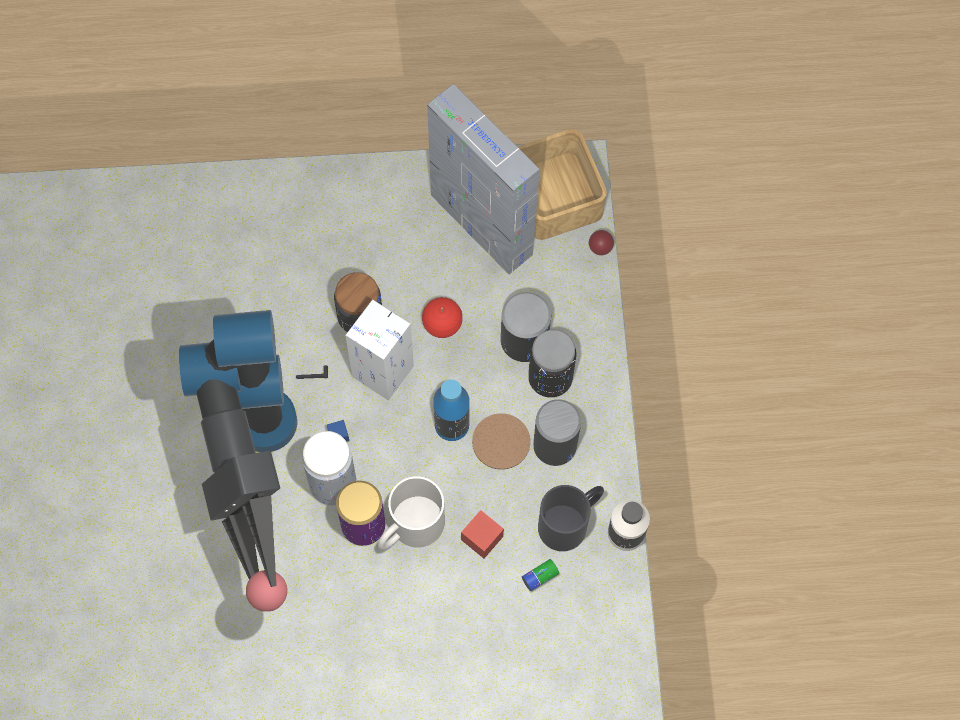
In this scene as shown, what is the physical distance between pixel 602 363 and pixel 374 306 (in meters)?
0.39

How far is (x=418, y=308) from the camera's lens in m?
2.94

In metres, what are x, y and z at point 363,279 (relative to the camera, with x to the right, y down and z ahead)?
(-0.175, -0.121, 2.853)

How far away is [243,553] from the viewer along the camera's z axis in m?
2.62

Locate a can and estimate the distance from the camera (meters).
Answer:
(556, 432), 2.743 meters

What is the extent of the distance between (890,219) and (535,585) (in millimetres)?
1595

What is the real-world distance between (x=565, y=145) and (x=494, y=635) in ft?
2.59

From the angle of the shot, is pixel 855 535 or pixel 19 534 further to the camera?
pixel 855 535

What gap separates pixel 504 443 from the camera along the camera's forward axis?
286.0 cm

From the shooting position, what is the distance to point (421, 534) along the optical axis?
274.1 cm

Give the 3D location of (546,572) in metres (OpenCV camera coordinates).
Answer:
(0.097, 0.310, 2.769)

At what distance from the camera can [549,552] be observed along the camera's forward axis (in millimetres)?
2806

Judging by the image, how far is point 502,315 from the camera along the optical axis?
2.82 meters

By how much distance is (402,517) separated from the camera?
9.248 ft

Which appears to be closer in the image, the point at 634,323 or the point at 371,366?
the point at 371,366

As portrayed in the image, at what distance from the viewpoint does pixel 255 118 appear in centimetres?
408.0

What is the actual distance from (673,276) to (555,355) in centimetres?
122.2

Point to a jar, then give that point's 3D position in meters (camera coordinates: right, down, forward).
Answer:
[354,297], at (-0.188, -0.094, 2.843)

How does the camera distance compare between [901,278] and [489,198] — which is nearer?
[489,198]
